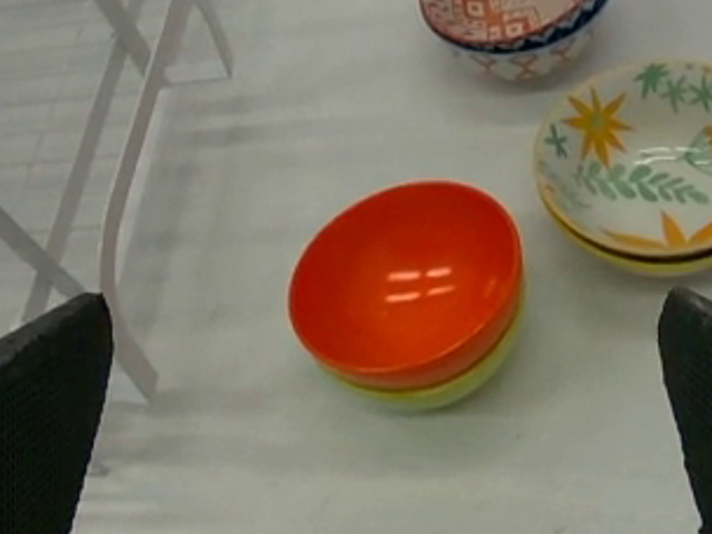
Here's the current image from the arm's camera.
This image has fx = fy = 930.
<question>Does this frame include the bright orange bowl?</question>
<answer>Yes.</answer>
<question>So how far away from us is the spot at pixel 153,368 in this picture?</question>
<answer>Roughly 53.3 cm from the viewpoint.</answer>
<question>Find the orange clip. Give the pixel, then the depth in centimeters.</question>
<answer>I don't see any orange clip in this image.</answer>
